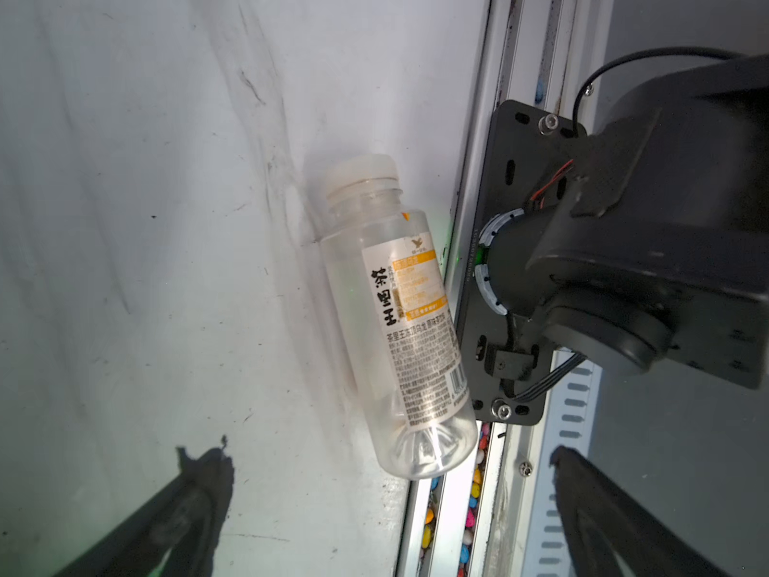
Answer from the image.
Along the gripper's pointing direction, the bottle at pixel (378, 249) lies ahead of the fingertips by 3in.
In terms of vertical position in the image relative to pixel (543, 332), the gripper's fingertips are further down.
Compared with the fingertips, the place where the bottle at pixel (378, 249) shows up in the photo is higher.
